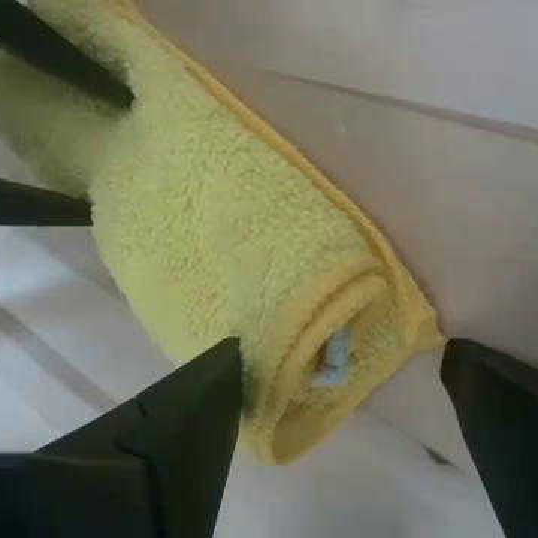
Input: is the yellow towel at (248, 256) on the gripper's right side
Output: no
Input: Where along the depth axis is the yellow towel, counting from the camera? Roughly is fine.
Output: The depth is 0.11m.
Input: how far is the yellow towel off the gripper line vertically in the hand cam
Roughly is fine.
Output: You need 0.02m up.
